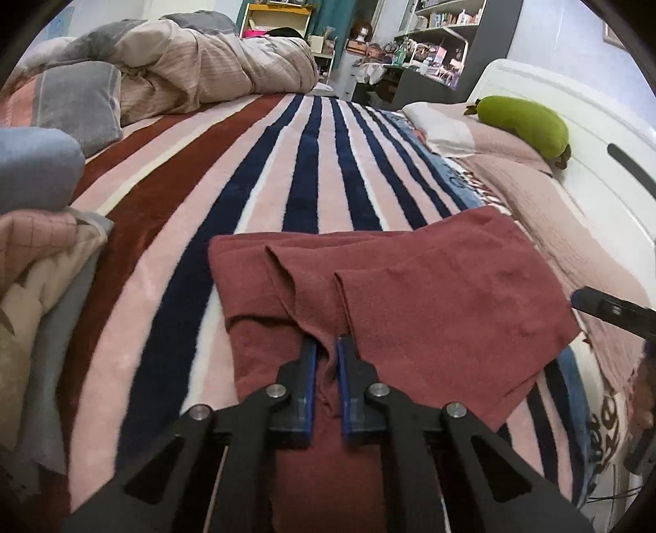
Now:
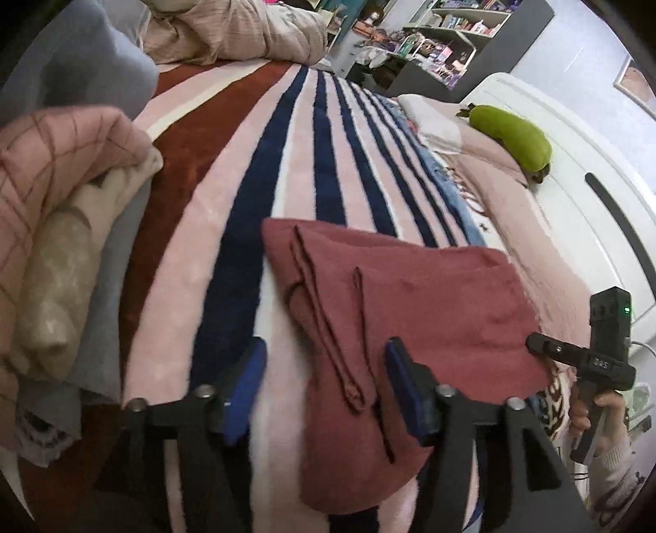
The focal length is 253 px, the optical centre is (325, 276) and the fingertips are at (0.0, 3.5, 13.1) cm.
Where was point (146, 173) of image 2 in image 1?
[81, 254]
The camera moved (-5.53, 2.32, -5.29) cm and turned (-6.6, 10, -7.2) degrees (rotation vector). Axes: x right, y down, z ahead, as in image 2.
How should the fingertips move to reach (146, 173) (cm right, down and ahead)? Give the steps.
Same point in image 1: (81, 254)
Lens distortion: too large to triangulate
Depth by eye ≈ 12.7 cm
Right of the camera ≈ -11.9 cm
Down from the camera ≈ -6.9 cm
From the fingertips = (right, down, depth) − fingertips = (-11.9, -6.9, 12.7) − (0.0, 3.5, 13.1) = (-11.9, -10.4, -0.4) cm
Between the fingers? no
